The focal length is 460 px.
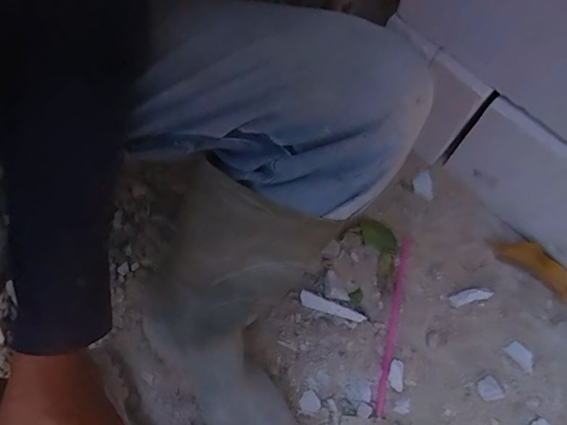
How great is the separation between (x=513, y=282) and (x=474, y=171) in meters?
0.169

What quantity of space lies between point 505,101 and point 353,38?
0.284m

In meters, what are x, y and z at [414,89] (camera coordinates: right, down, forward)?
(0.091, -0.086, 0.331)

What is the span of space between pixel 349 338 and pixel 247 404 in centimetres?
17.6

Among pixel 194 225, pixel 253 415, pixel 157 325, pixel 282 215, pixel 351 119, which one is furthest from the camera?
pixel 157 325

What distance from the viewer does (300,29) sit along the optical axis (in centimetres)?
34.3

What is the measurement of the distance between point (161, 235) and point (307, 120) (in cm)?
41.6

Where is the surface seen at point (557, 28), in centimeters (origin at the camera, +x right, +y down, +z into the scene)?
(25.1, -16.9, 44.6)

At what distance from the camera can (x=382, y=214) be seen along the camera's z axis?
0.716m

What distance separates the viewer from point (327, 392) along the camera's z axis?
0.621m

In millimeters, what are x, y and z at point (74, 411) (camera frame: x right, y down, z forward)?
(-135, 128, 290)

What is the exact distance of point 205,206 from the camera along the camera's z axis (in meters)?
0.446

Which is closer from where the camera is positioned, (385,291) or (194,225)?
(194,225)

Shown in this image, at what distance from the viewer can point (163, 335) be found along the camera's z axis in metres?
0.618

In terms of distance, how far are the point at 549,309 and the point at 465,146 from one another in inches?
9.92

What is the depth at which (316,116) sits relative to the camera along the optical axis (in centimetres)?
33.5

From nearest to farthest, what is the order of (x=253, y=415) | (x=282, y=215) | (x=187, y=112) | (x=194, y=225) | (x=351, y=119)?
(x=351, y=119) → (x=187, y=112) → (x=282, y=215) → (x=194, y=225) → (x=253, y=415)

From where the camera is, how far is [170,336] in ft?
1.974

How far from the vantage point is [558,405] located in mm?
621

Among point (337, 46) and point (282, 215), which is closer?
point (337, 46)

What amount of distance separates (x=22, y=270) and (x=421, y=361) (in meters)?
0.516

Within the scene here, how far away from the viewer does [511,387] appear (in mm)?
628
